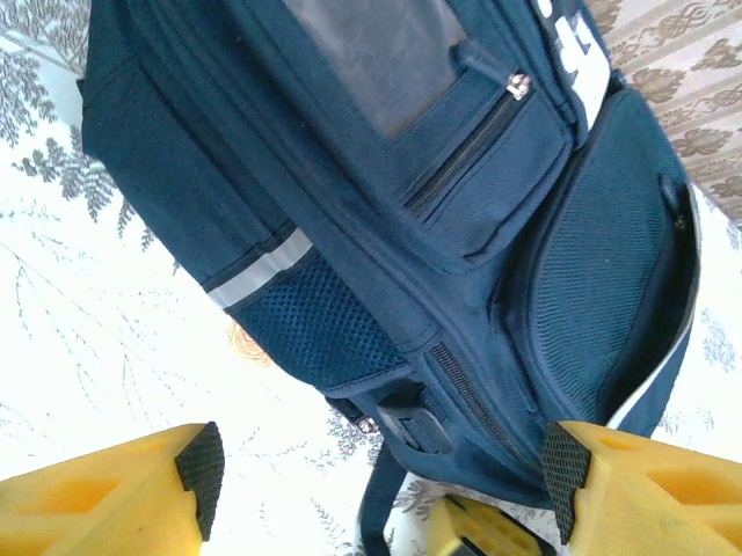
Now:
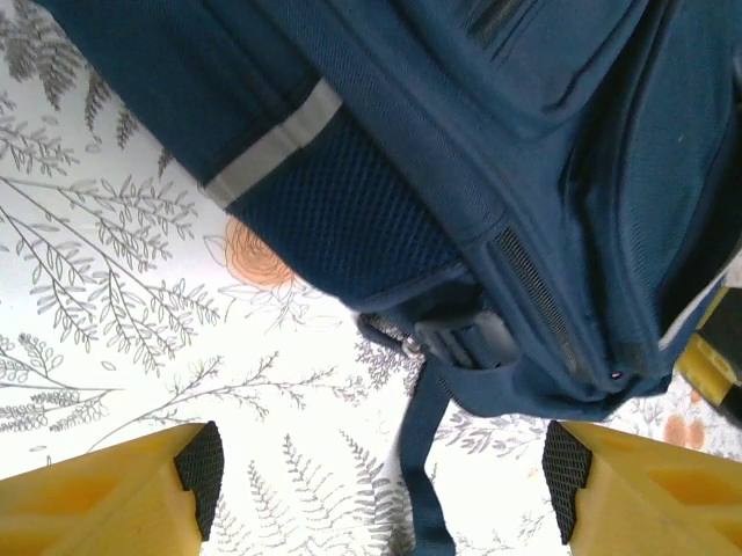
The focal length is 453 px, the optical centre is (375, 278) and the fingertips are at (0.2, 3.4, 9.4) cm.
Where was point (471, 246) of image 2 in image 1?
[412, 355]
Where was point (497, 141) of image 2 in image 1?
[432, 278]
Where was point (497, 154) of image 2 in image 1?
[432, 287]
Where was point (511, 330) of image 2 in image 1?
[451, 420]
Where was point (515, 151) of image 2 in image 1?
[446, 284]
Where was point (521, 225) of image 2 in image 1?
[452, 340]
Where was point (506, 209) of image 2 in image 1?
[438, 328]
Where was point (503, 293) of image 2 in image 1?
[440, 391]
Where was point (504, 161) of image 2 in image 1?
[437, 292]
